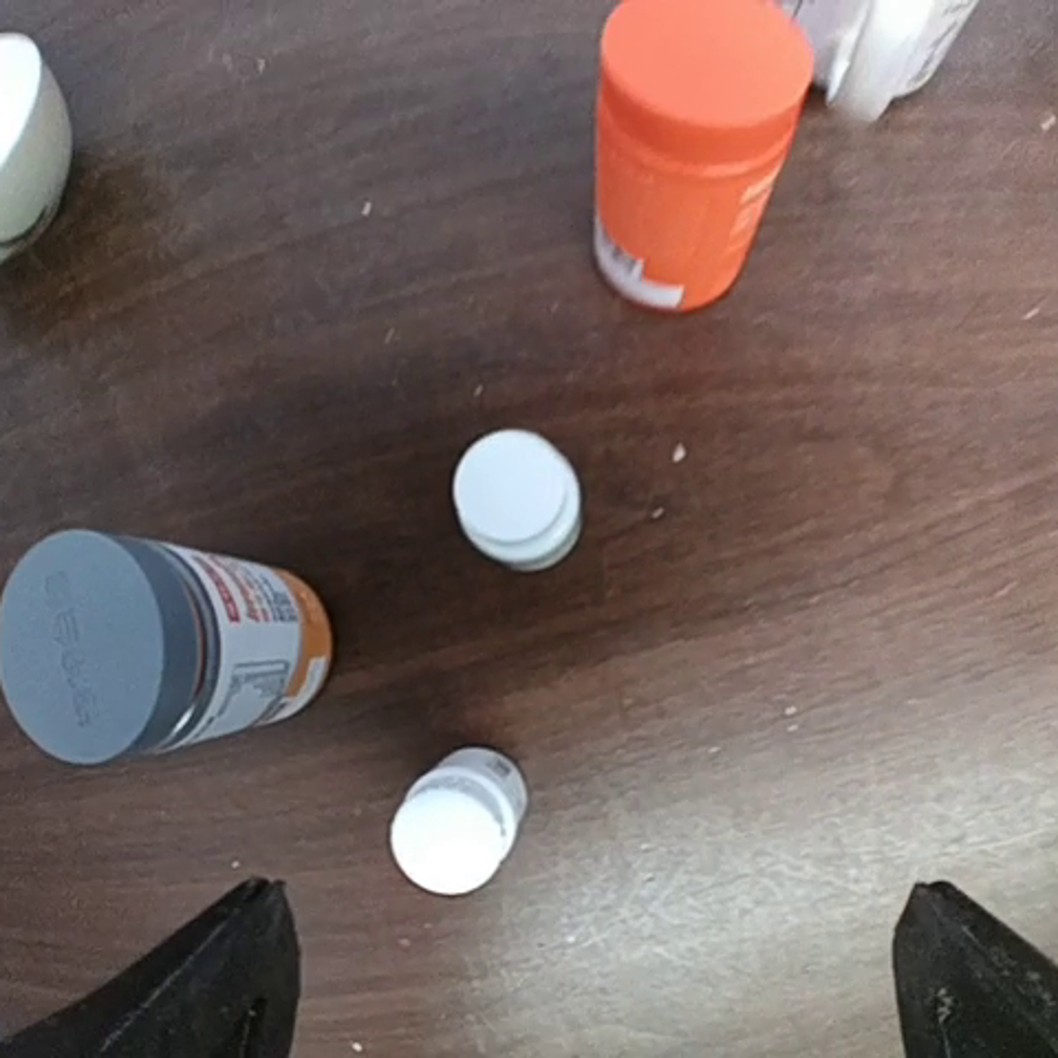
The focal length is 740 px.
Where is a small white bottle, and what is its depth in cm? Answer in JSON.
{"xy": [457, 823], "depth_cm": 17.7}
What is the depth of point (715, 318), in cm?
25.2
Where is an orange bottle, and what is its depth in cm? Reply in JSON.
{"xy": [695, 144], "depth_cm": 15.6}
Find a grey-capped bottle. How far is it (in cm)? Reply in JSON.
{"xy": [131, 644], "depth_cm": 13.2}
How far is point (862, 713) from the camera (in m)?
0.238
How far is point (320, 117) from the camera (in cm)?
26.2
